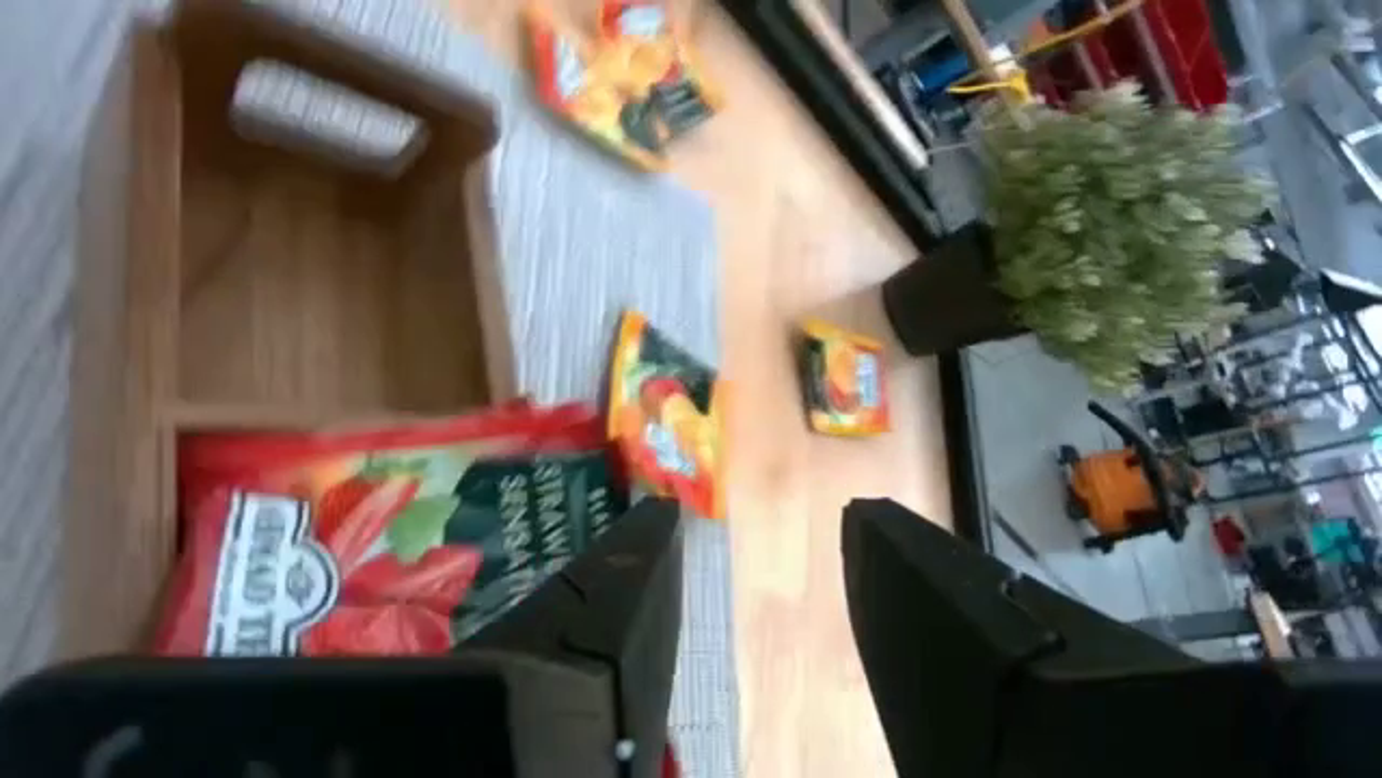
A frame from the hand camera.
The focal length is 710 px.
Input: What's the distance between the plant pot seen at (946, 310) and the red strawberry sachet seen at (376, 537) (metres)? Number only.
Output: 0.422
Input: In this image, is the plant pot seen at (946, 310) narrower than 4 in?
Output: Yes.
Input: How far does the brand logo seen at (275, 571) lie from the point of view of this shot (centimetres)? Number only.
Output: 11.2
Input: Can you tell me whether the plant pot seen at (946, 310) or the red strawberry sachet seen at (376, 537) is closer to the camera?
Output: red strawberry sachet
